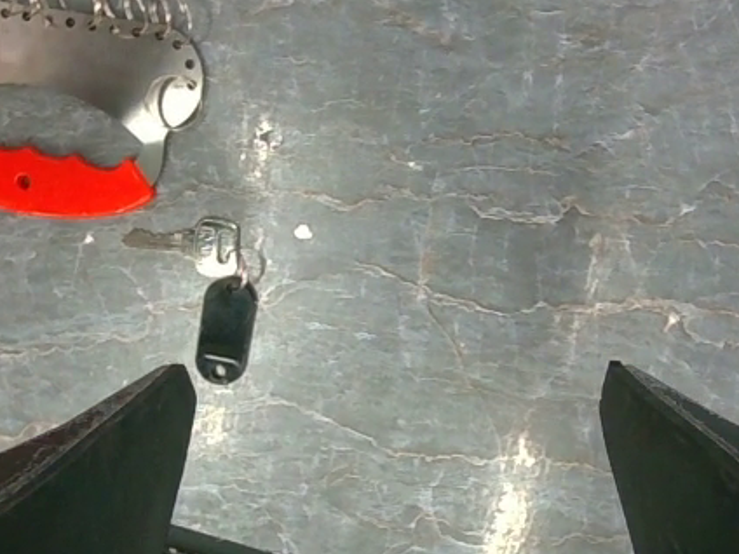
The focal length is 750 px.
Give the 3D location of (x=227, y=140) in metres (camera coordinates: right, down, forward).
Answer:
(-0.060, -0.058, 0.324)

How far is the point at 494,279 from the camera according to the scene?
0.31m

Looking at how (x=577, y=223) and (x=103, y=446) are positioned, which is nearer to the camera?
(x=103, y=446)

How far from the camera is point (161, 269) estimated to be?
1.109 feet

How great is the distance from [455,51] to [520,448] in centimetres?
16.9

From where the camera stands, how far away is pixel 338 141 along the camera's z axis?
316mm

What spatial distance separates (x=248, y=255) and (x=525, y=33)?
0.15 meters

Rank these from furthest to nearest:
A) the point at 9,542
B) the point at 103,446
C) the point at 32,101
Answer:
the point at 32,101, the point at 103,446, the point at 9,542

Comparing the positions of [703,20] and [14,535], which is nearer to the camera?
[14,535]

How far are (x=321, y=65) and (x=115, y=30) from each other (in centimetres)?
8.9

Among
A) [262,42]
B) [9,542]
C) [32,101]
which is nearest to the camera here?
[9,542]

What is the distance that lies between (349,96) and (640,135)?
0.12m

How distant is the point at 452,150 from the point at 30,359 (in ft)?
0.71

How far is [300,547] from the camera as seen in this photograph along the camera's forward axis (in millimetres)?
347

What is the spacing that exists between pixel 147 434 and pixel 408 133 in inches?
8.31

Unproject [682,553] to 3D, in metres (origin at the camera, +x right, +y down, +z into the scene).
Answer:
(0.045, 0.040, 0.104)

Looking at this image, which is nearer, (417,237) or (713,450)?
(713,450)

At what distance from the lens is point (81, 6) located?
0.33 metres

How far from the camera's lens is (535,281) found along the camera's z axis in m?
0.31

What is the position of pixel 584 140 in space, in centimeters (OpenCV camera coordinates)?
(8.6, -5.5, 29.8)

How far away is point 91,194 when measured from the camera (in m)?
0.33

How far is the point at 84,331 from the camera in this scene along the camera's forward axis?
1.146ft

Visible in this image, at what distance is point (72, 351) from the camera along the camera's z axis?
1.154ft
